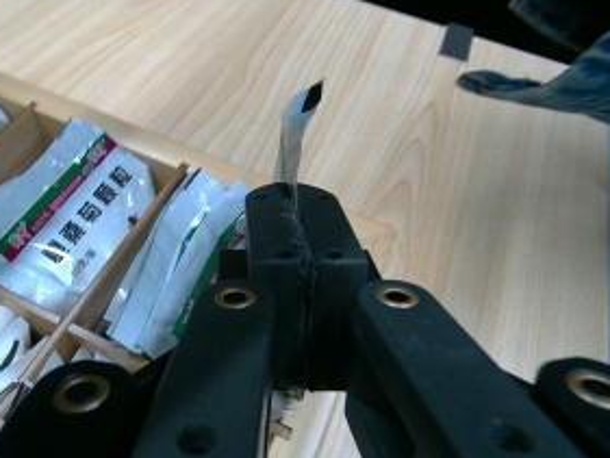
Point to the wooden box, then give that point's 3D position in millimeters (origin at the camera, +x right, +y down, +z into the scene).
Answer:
(120, 270), at (-61, 14, 150)

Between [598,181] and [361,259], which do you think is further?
[598,181]

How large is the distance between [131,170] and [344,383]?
0.391 ft

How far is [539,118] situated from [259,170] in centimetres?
20.3

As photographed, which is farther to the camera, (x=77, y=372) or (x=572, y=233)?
(x=572, y=233)

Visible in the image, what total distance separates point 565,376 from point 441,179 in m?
0.240

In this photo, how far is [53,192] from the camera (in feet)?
0.508

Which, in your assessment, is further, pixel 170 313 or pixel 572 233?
pixel 572 233

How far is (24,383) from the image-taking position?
11.8 centimetres

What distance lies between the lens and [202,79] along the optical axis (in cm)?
31.5

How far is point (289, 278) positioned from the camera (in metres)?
0.088

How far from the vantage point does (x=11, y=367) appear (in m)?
0.121

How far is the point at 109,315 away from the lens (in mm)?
148

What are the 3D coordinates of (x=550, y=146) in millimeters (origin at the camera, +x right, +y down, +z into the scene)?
(160, -54, 328)

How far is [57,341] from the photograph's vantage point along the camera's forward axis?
0.416 feet

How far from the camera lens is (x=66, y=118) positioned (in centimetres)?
17.7

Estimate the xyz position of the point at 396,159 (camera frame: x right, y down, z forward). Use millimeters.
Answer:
(55, -43, 299)

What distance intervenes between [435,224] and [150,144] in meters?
0.166
